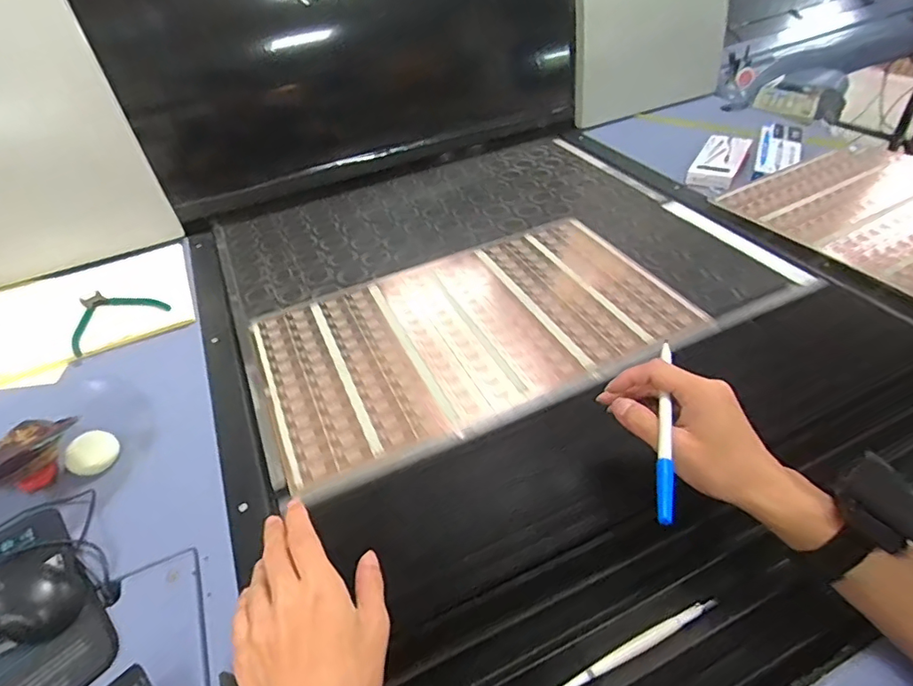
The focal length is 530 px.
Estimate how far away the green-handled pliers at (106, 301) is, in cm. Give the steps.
Opposite edges: (72, 354), (169, 304)
True span parallel to the image plane ≈ 15.3 cm
Span in pixels = √((169 - 72)² + (354 - 304)²) = 109 px
Distance = focal length × true span / span in pixels = 530 × 15.3 / 109 = 74.4 cm
